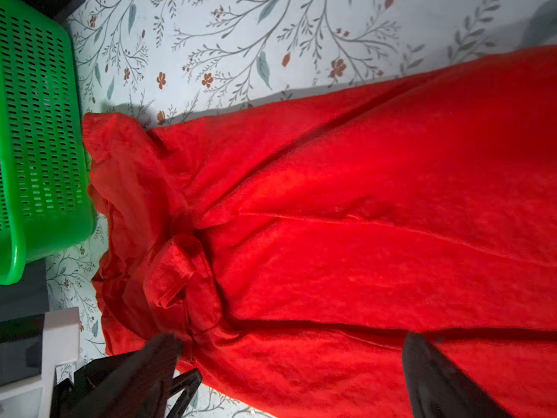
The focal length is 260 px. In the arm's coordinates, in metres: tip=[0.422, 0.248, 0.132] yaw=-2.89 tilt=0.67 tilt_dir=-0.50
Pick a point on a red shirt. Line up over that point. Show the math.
Red shirt: at (374, 214)
Going straight down, the gripper lands at: (365, 267)
Error right in the image ≈ 0.008 m
Error up in the image ≈ 0.038 m
Image right, in the arm's axes = (cos(yaw), sin(yaw)) = (cos(-2.89), sin(-2.89)) = (-0.969, -0.249)
Image up, in the arm's axes = (-sin(yaw), cos(yaw)) = (0.249, -0.969)
Move = error right × image right + error up × image up = 0.008 × (-0.969, -0.249) + 0.038 × (0.249, -0.969) = (0.002, -0.039) m
Goal = tip + move = (0.422, 0.248) + (0.002, -0.039) = (0.424, 0.209) m
Length of the move = √(0.002² + (-0.039)²) = 0.039 m
Lined up before moving (within 0.02 m)? 0.039 ≥ 0.02, so no
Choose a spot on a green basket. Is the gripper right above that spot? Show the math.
Green basket: at (34, 135)
Going straight down, the gripper lands at: (365, 267)
Error right in the image ≈ -0.396 m
Error up in the image ≈ 0.121 m
Image right, in the arm's axes = (cos(yaw), sin(yaw)) = (cos(-2.89), sin(-2.89)) = (-0.969, -0.249)
Image up, in the arm's axes = (-sin(yaw), cos(yaw)) = (0.249, -0.969)
Move = error right × image right + error up × image up = -0.396 × (-0.969, -0.249) + 0.121 × (0.249, -0.969) = (0.414, -0.019) m
Goal = tip + move = (0.422, 0.248) + (0.414, -0.019) = (0.836, 0.229) m
Length of the move = √(0.414² + (-0.019)²) = 0.414 m
Lined up (within 0.02 m)? 0.414 ≥ 0.02, so no
